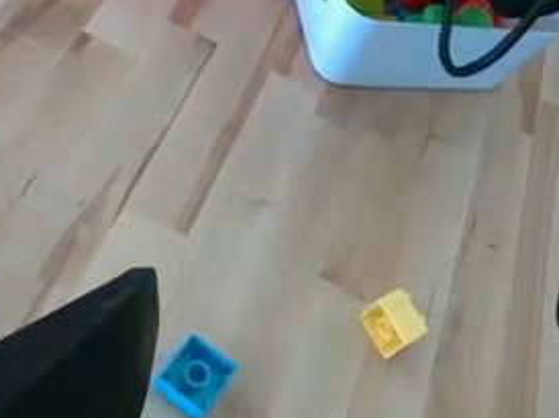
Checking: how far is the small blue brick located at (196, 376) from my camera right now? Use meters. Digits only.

0.361

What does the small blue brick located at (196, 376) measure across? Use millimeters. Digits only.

33

